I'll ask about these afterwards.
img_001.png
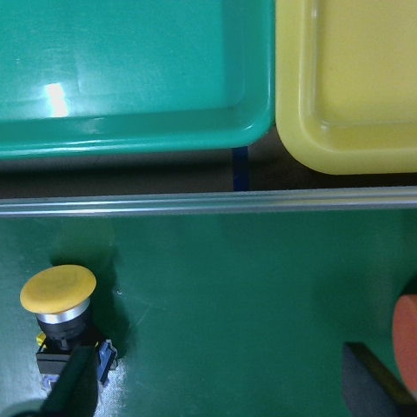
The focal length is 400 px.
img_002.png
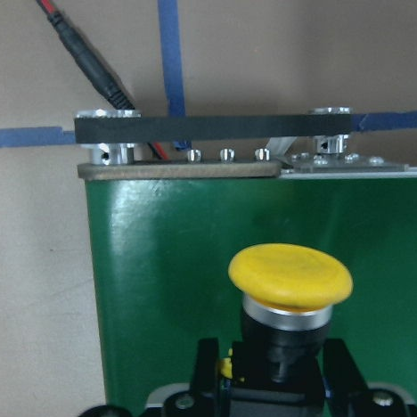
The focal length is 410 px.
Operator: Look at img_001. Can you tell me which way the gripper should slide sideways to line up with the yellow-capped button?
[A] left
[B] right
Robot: A
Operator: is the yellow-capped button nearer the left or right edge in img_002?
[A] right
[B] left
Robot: A
